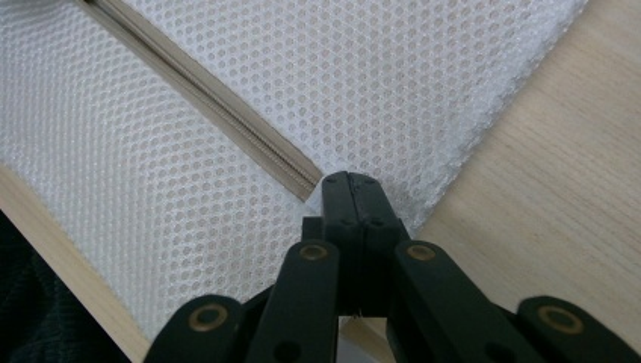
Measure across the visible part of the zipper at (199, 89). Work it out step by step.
Real size ≈ 1.3 cm
Endpoints: (190, 100), (212, 75)
Size in the image = √((212 - 190)² + (100 - 75)²) = 33 px
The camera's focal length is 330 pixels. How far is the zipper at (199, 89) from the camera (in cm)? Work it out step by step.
Depth = focal length · real size / size in the image = 330 · 1.3 / 33 = 13.0 cm
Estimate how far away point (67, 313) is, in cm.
14.7
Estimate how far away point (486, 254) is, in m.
0.10
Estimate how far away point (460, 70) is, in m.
0.11
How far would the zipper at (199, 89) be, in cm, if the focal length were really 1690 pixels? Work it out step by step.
Depth = focal length · real size / size in the image = 1690 · 1.3 / 33 = 66.6 cm
